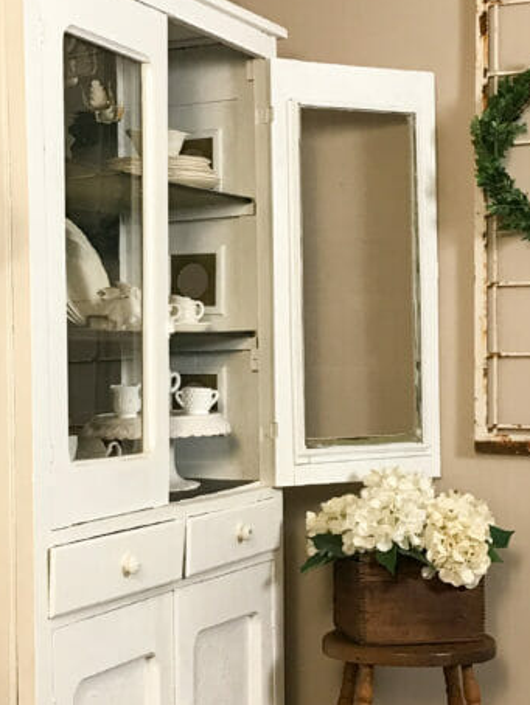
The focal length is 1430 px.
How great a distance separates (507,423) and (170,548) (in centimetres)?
110

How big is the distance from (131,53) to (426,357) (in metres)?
1.14

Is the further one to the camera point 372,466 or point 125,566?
point 372,466

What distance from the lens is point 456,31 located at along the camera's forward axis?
141 inches

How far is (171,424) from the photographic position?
3079 millimetres

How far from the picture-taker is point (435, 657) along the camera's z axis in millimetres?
3114

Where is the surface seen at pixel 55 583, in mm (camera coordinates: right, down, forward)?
(-350, 385, 2393)

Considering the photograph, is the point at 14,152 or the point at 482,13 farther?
the point at 482,13

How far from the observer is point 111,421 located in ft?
8.70

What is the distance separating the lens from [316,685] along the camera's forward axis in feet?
12.3

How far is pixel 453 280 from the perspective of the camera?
3.58m

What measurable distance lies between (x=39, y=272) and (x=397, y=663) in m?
1.26

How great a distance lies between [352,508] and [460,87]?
1128 millimetres

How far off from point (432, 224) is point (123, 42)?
3.60 feet

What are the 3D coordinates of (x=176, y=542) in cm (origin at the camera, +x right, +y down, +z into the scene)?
(-17, 37, 281)

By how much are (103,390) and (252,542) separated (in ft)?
2.23

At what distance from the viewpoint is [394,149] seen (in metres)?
3.45

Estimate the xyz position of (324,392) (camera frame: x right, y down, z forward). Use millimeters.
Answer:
(137, 92, 3349)

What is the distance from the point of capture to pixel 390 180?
344cm

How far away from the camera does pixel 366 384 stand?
11.2 feet
